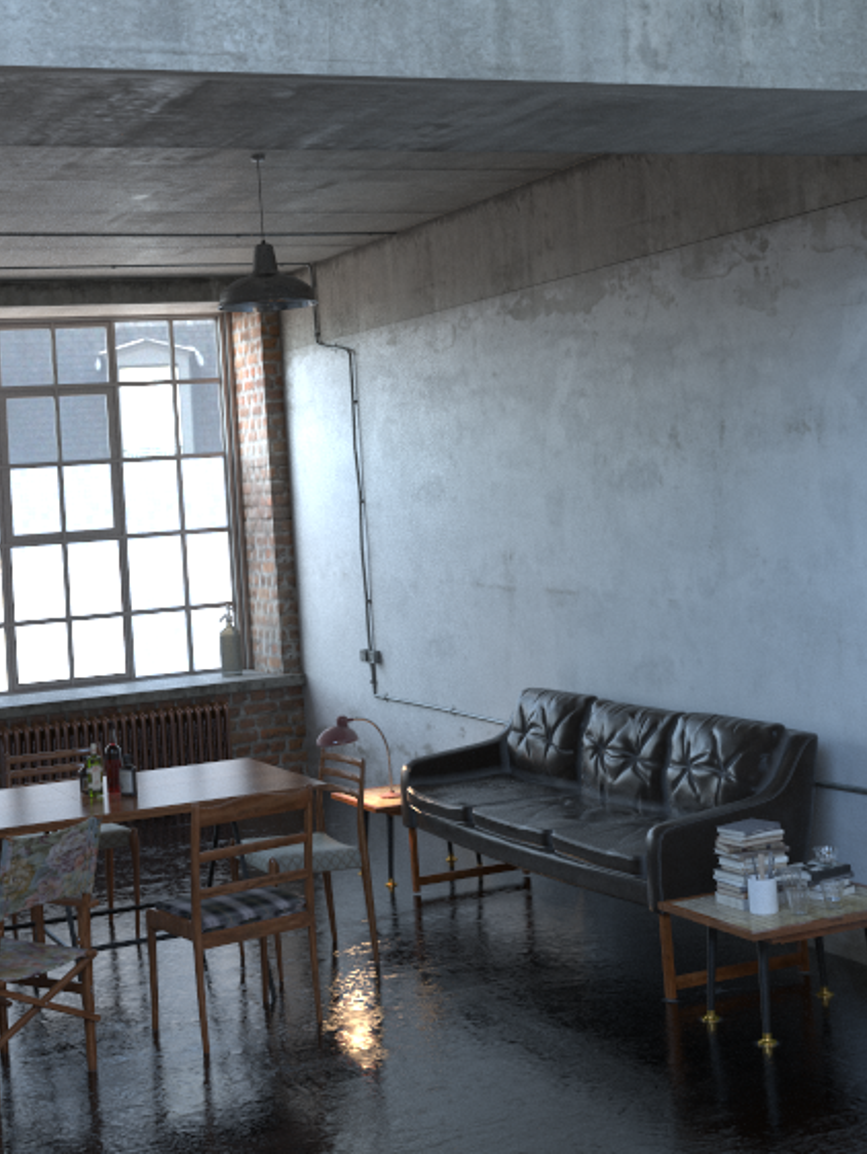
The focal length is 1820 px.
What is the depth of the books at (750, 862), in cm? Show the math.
Endpoints: (716, 864), (788, 864)
Actual size ≈ 29.1 cm
Size in the image = 788 - 716 = 72 px
Depth = focal length · actual size / size in the image = 1820 · 29.1 / 72 = 735.6 cm
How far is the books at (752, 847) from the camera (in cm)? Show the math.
Endpoints: (714, 849), (784, 842)
Actual size ≈ 28.5 cm
Size in the image = √((784 - 714)² + (849 - 842)²) = 70 px
Depth = focal length · actual size / size in the image = 1820 · 28.5 / 70 = 741.0 cm
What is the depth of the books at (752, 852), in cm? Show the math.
Endpoints: (714, 849), (789, 852)
Actual size ≈ 30.1 cm
Size in the image = √((789 - 714)² + (852 - 849)²) = 75 px
Depth = focal length · actual size / size in the image = 1820 · 30.1 / 75 = 730.4 cm
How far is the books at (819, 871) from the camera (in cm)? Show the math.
Endpoints: (787, 866), (853, 874)
Actual size ≈ 26.7 cm
Size in the image = √((853 - 787)² + (874 - 866)²) = 66 px
Depth = focal length · actual size / size in the image = 1820 · 26.7 / 66 = 736.3 cm
